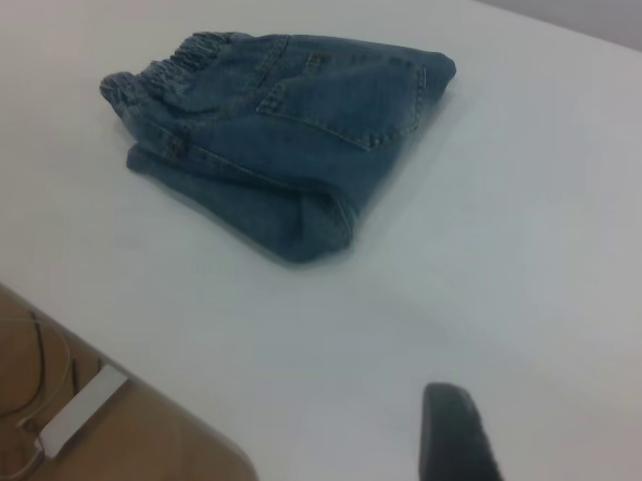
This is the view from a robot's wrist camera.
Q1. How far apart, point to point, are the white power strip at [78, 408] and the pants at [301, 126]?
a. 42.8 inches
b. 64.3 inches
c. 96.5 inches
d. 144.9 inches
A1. a. 42.8 inches

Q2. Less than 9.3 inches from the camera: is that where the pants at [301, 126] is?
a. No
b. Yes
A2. a. No

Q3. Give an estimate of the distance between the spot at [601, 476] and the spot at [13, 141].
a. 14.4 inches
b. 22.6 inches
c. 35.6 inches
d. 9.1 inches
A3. b. 22.6 inches

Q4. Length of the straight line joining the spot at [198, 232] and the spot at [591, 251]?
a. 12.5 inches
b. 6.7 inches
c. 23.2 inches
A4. a. 12.5 inches

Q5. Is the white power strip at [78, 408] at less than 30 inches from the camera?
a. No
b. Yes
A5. a. No

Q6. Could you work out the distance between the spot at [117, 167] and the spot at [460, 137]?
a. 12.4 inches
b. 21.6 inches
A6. a. 12.4 inches

